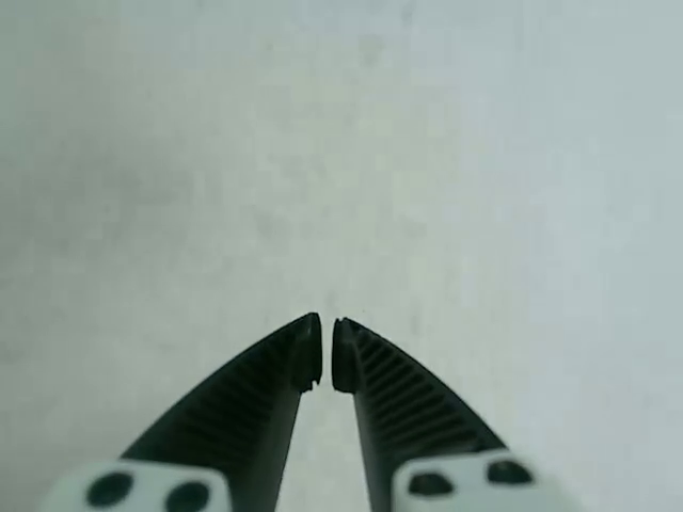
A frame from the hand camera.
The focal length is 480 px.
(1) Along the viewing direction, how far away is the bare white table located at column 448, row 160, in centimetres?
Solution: About 27.5 cm
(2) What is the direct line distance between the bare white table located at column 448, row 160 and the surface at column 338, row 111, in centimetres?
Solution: About 6.8 cm
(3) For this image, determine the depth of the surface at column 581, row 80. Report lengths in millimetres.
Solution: About 280 mm
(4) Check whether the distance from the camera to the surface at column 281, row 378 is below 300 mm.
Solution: Yes
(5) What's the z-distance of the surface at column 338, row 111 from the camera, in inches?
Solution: About 10.6 in
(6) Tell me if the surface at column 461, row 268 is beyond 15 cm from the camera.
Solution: Yes
